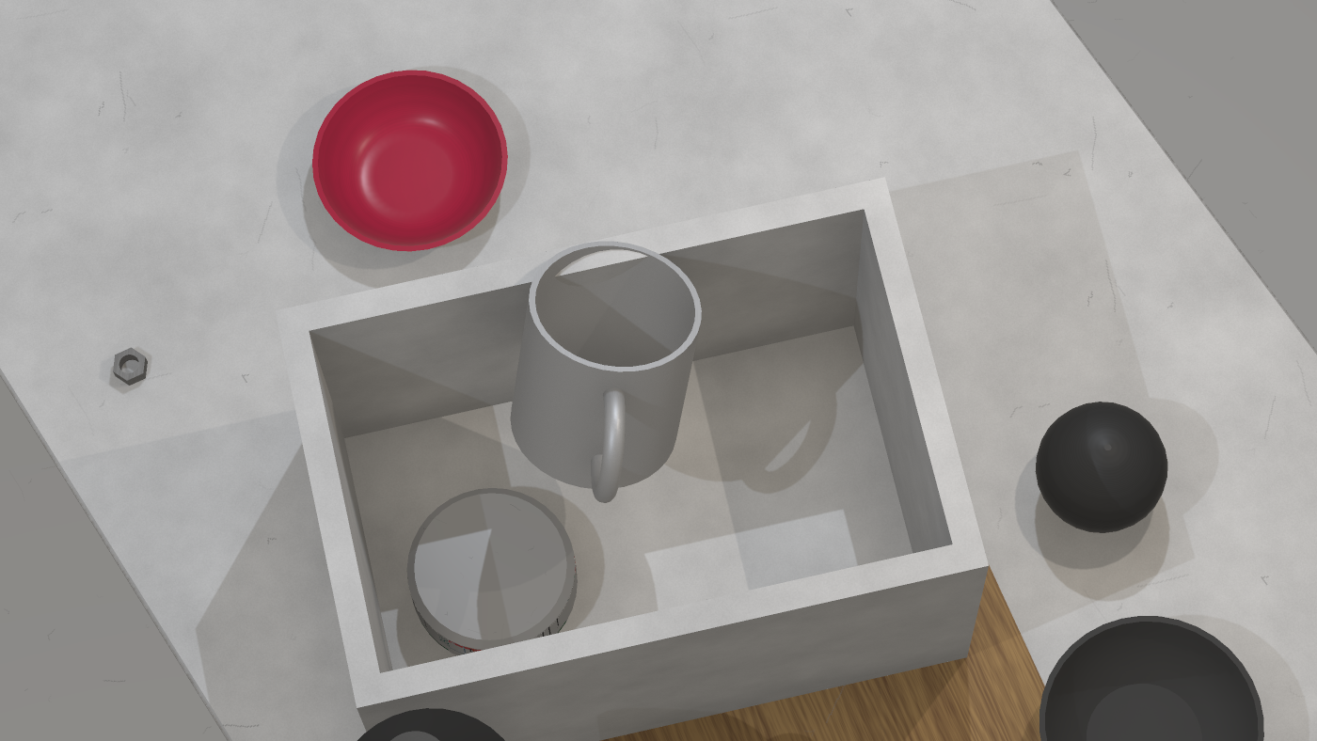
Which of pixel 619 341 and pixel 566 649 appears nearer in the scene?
pixel 566 649

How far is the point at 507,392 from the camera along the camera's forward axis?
189.5 centimetres

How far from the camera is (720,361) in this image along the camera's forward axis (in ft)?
6.281

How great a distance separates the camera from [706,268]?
70.44 inches

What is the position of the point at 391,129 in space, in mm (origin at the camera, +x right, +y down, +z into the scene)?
(-143, -129, 1960)

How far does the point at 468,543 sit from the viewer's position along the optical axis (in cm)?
184.9

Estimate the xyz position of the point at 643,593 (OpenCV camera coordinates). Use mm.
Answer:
(-7, 114, 1874)

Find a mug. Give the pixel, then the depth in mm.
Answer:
(598, 402), 1722 mm

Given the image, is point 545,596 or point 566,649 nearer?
point 566,649

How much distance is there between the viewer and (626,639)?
1694 mm

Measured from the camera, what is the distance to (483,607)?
183.7cm

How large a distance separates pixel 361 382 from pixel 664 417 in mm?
173

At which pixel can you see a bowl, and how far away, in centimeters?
(409, 160), 195.4 centimeters

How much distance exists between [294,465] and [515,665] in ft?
0.856

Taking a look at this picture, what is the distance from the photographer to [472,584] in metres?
1.842

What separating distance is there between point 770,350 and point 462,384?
6.57 inches

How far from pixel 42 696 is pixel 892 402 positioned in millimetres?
1150

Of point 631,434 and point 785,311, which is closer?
point 631,434

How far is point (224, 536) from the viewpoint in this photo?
1893 mm
